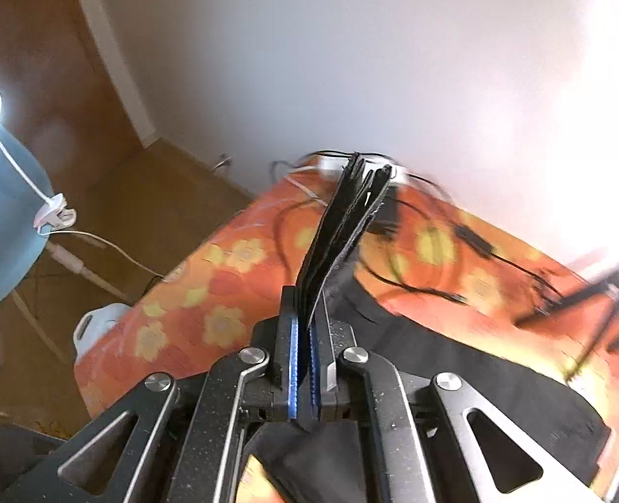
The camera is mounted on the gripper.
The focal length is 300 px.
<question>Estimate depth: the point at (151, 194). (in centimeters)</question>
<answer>It's 113.8 centimeters away.</answer>
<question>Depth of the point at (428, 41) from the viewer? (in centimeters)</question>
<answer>Its depth is about 27.2 centimeters.</answer>
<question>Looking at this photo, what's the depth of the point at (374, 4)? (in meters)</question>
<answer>Depth: 0.273 meters.</answer>
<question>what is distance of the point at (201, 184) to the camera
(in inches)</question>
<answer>44.1 inches, roughly.</answer>
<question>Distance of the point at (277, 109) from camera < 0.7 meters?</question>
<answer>yes</answer>
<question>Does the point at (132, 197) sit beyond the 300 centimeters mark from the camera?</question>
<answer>no</answer>
